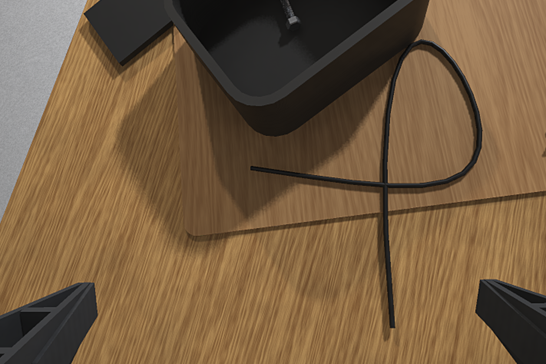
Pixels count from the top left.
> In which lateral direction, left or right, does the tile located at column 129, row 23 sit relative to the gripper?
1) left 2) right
1)
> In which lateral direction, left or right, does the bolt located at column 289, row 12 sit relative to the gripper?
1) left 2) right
2)
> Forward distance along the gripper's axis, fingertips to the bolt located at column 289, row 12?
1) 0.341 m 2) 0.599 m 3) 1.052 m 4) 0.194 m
1)
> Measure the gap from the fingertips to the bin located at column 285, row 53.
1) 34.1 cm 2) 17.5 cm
1)
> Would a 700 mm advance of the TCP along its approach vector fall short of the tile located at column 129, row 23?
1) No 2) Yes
1)
